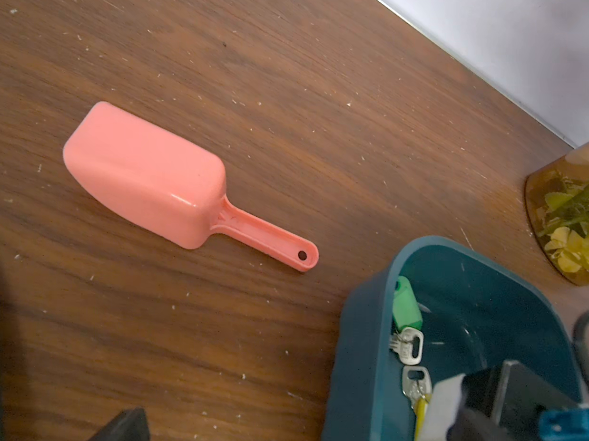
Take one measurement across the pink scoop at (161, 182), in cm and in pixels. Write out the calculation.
Real size ≈ 15.5 cm
Opposite edges: (70, 136), (317, 260)
Size in pixels = √((317 - 70)² + (260 - 136)²) = 276 px
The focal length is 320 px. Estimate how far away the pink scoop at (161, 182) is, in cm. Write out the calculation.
Distance = focal length × real size / size in pixels = 320 × 15.5 / 276 = 18.0 cm
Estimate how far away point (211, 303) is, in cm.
18.9
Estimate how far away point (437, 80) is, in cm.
39.1
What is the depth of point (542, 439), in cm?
10.8
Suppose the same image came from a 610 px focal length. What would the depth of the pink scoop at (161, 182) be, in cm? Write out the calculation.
Distance = focal length × real size / size in pixels = 610 × 15.5 / 276 = 34.3 cm
